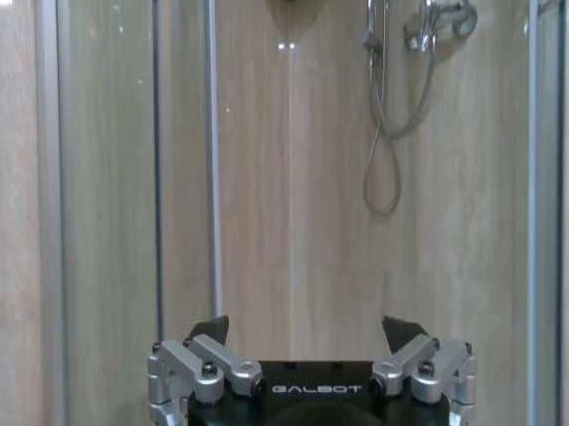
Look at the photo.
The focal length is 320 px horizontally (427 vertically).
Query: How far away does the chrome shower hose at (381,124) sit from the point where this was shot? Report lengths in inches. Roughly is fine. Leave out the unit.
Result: 43
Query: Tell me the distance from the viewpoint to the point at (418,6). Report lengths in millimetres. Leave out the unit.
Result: 1029
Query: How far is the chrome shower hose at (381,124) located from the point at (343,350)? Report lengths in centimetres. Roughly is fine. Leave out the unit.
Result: 61
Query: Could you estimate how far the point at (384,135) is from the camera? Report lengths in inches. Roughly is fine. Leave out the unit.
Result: 43
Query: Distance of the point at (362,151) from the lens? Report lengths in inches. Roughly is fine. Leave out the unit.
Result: 45
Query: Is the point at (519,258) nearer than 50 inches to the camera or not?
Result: Yes
